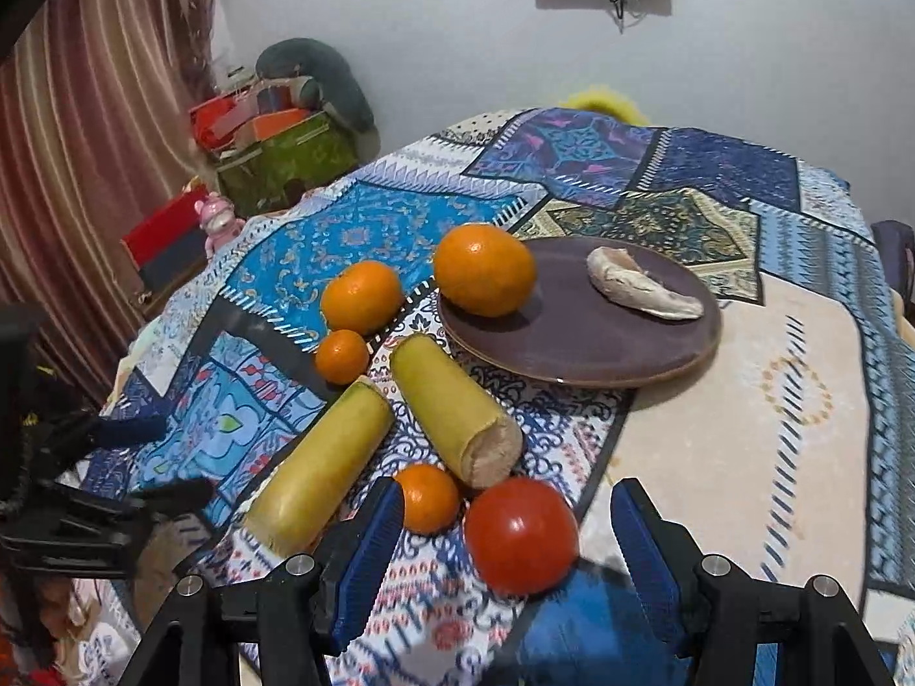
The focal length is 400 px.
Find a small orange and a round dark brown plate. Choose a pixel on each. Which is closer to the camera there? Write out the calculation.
Small orange: pixel (485, 270), depth ≈ 22.8 cm
Round dark brown plate: pixel (568, 335), depth ≈ 25.7 cm
Compare the depths: 22.8 < 25.7
Answer: small orange
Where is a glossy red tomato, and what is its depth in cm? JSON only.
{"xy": [518, 527], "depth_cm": 14.4}
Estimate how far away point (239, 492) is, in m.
0.20
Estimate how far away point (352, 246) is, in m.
0.35
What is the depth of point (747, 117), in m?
0.85
